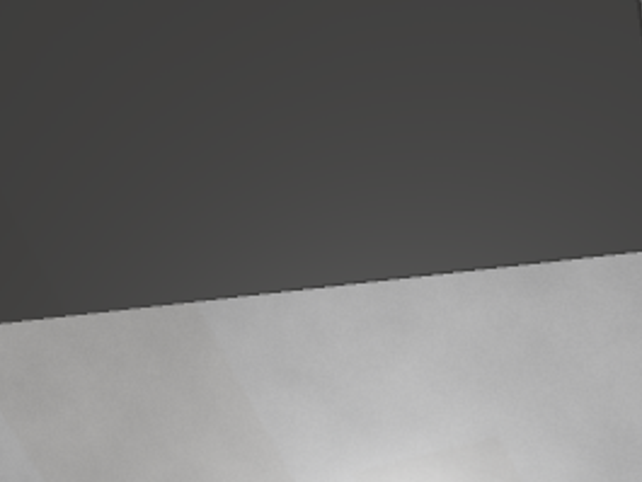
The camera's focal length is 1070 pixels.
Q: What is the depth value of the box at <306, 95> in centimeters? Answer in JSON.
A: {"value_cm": 19.5}
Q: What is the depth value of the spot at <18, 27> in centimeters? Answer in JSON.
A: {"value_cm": 20.4}
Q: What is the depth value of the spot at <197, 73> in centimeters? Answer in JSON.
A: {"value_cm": 19.8}
